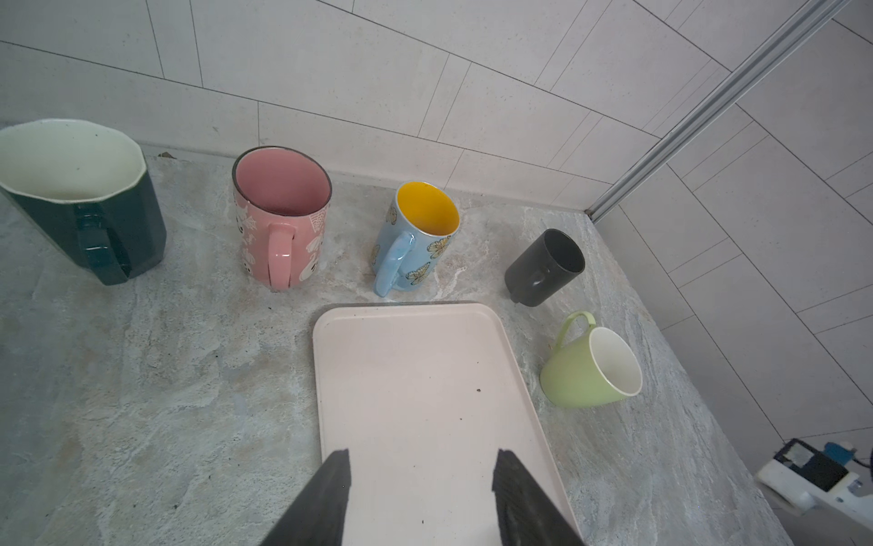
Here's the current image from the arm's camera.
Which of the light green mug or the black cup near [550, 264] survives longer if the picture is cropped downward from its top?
the light green mug
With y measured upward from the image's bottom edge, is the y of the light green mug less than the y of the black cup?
yes
